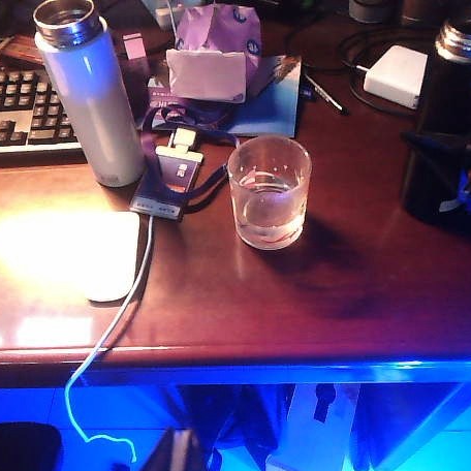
1. can u tell if the white mouse at (112, 268) is left or right of gripper
left
2. gripper to the open-topped thermos at (450, 91): go left or go right?
right
3. How much do I need to move up or down, in my own frame, to center the gripper on the open-topped thermos at (450, 91)? I need it in millimeters.
up 7 mm
4. From where this photo was taken, how far away is the open-topped thermos at (450, 91)? I need it in millimeters.
377 mm
